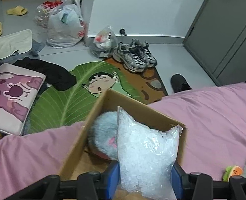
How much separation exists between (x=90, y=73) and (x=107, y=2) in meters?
0.475

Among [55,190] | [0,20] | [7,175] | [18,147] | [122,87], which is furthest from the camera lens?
[0,20]

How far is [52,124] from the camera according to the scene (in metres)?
0.825

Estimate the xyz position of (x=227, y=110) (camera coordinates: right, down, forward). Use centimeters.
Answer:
(29.1, 2.4, 46.9)

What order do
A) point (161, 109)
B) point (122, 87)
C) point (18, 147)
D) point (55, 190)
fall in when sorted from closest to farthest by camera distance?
point (55, 190) < point (18, 147) < point (161, 109) < point (122, 87)

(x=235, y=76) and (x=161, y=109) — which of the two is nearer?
(x=161, y=109)

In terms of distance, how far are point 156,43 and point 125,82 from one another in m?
0.607

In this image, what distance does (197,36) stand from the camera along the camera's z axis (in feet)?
4.798

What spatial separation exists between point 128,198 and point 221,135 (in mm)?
281

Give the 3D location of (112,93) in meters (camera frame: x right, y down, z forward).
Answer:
(-0.017, -0.010, 0.302)

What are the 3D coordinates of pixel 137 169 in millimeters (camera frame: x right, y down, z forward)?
(10, 50, 129)

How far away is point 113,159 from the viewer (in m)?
0.264

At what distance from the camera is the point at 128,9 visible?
1.185m

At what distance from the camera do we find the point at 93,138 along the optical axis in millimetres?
267

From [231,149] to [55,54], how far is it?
1.123 m

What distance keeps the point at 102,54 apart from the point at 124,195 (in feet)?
3.364

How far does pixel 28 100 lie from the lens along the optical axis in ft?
2.614

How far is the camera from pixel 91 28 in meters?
1.199

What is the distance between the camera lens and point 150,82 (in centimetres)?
116.8

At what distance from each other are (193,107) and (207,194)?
40.4 cm

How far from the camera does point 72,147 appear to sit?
0.228 m

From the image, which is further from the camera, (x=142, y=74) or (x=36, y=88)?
(x=142, y=74)

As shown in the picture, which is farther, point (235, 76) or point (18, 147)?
point (235, 76)
